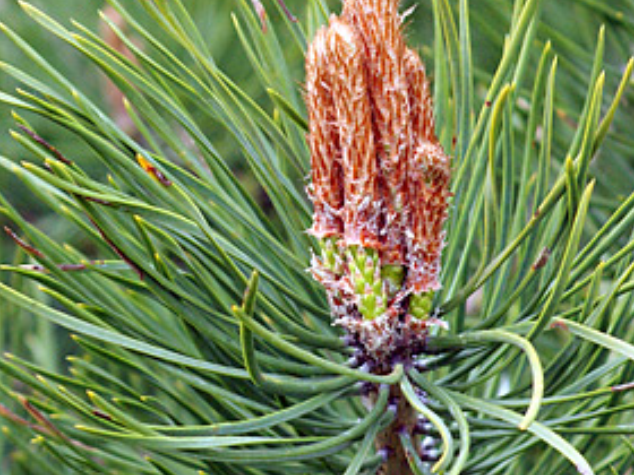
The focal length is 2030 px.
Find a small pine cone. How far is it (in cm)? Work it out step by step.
Position in the image: (322, 141)
Edge pixels: (318, 35), (329, 236)
Span in pixels = √((329 - 318)² + (236 - 35)²) = 201 px
Physical span ≈ 2.4 cm
Depth = focal length · physical span / span in pixels = 2030 · 2.4 / 201 = 24.2 cm
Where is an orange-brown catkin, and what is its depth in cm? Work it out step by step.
Position in the image: (354, 132)
Edge pixels: (338, 19), (370, 245)
Span in pixels = √((370 - 338)² + (245 - 19)²) = 228 px
Physical span ≈ 2.7 cm
Depth = focal length · physical span / span in pixels = 2030 · 2.7 / 228 = 24.0 cm
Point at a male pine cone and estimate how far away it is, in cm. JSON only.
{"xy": [374, 163], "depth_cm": 23.9}
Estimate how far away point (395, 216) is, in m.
0.241
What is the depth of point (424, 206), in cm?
24.2
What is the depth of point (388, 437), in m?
0.257
